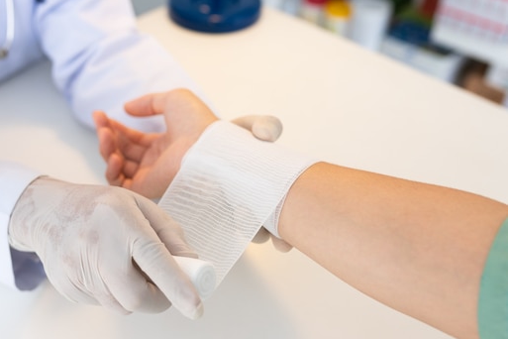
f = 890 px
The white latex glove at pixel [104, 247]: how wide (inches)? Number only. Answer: 3.8
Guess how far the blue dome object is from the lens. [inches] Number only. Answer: 44.8
